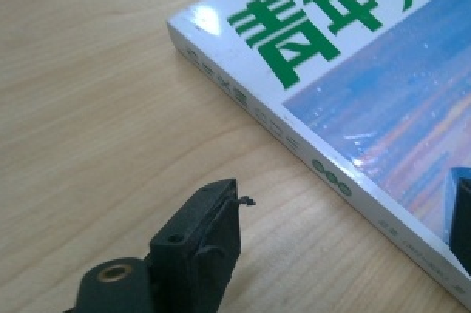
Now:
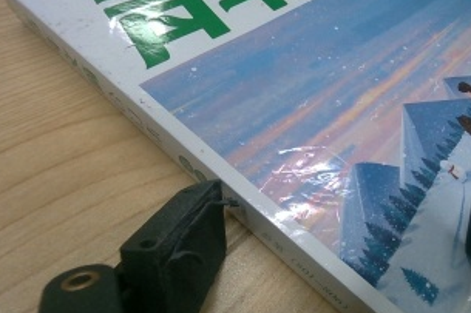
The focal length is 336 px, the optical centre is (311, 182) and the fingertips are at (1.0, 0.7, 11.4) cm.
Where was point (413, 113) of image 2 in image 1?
out of view
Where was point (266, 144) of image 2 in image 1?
[381, 151]
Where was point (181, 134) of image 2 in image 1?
[318, 144]
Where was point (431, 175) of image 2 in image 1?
out of view
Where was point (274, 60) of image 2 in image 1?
[378, 79]
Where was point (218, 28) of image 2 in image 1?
[331, 51]
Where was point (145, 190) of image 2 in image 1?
[285, 185]
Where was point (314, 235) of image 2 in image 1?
[424, 224]
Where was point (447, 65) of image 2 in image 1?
out of view
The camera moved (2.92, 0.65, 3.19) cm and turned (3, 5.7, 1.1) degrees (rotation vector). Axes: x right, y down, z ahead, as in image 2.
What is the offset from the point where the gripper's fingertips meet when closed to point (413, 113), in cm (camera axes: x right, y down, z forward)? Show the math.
In image 1: out of view, so can't triangulate
Estimated depth ≈ 13.0 cm
Right of the camera = (x - centre x) × depth / focal length = (413 - 311) × 13.0 / 336 = 3.9 cm
Down from the camera = (y - centre y) × depth / focal length = (113 - 182) × 13.0 / 336 = -2.7 cm
Offset = (right, down, depth) - fingertips = (3.9, -2.7, 13.0) - (1.0, 0.7, 11.4) = (2.9, -3.4, 1.6) cm
Is that point where the fingertips would close? no
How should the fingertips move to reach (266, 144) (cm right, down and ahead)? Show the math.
In image 1: (381, 151)
Lens distortion: small
With the camera's turn undone = (381, 151) rotated by (-3, -5.7, -1.1) degrees = (346, 168)
Disparity in x = 346 - 266 = 80 px
Pixels from centre = 346 - 311 = 35 px
Depth = (focal length × move right - pixels from centre × move ahead) / disparity = (336 × 2.92 - 35 × 3.19) / 80 = (981.12 - 111.65) / 80 = 869.47 / 80 = 10.9 cm
Right of the camera = (x - centre x) × depth / focal length = (266 - 311) × 10.9 / 336 = -1.5 cm
Down from the camera = (y - centre y) × depth / focal length = (144 - 182) × 10.9 / 336 = -1.2 cm
Offset = (right, down, depth) - fingertips = (-1.5, -1.2, 10.9) - (1.0, 0.7, 11.4) = (-2.5, -1.9, -0.5) cm
Is that point where the fingertips would close? no
